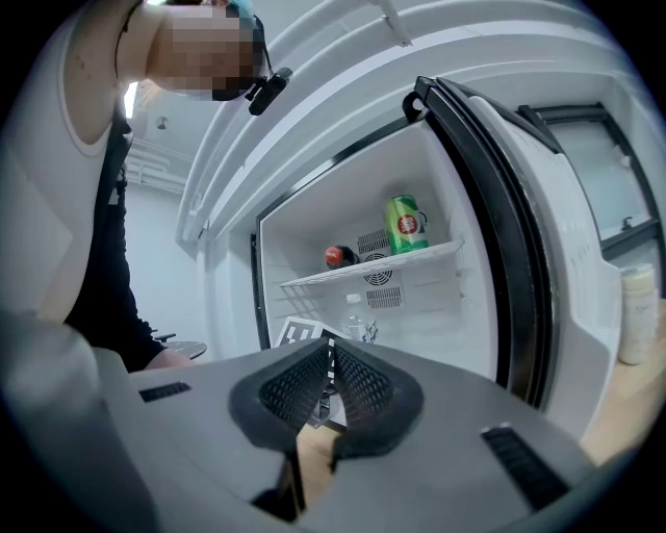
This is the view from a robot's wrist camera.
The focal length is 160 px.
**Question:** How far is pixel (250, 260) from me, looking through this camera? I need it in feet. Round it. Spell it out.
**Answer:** five feet

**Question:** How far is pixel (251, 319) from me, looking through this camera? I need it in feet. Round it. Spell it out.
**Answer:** five feet

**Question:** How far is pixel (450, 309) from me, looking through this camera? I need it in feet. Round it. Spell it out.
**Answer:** one foot

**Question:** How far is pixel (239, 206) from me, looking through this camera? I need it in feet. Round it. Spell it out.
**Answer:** five feet

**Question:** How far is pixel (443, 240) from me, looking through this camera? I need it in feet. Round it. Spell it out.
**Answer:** one foot

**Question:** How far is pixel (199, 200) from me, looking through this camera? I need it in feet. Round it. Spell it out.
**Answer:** four feet

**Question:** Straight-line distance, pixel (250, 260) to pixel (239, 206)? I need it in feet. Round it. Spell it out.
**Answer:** two feet

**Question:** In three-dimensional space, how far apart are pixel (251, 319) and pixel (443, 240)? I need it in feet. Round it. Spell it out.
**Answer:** six feet

